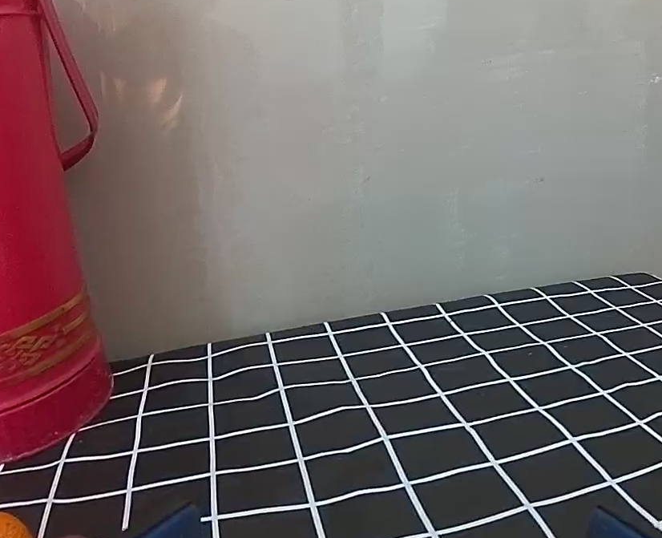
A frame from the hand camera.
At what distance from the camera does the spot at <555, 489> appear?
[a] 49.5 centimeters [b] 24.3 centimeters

b

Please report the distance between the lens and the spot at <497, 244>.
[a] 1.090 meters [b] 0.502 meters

b

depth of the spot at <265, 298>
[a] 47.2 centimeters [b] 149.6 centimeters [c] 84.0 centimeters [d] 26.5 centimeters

a

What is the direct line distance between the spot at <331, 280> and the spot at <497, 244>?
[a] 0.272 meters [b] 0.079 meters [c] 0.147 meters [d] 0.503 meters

c

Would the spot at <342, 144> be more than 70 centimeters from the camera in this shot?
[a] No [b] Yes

a

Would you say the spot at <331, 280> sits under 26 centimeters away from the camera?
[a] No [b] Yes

a

